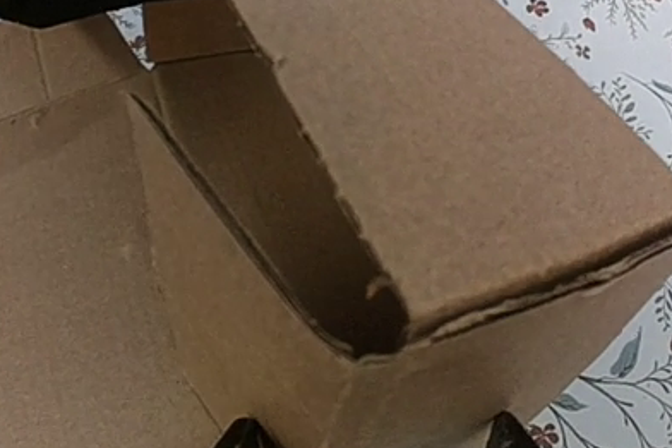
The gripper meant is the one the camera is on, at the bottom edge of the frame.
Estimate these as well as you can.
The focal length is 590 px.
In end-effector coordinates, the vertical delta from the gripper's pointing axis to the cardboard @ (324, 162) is 0.056m up.
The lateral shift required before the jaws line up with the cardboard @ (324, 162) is 0.006m left.
